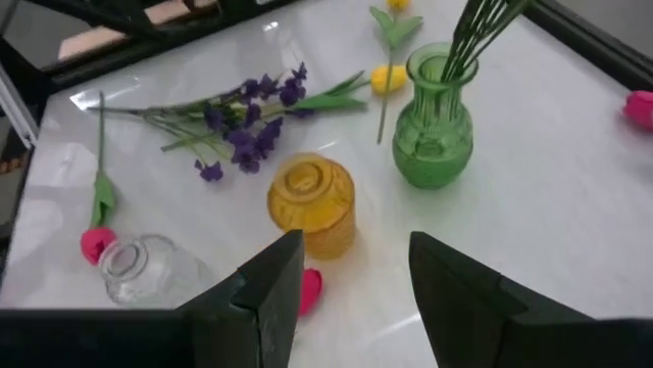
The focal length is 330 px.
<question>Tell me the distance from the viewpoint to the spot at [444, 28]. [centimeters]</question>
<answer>46 cm.</answer>
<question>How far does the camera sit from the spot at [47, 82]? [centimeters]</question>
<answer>55 cm.</answer>
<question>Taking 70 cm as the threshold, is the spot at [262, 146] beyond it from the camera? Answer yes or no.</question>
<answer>No.</answer>
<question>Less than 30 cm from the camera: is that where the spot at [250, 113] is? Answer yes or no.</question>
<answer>No.</answer>
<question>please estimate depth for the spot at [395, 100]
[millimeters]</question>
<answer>404 mm.</answer>
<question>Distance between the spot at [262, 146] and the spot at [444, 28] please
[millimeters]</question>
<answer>305 mm.</answer>
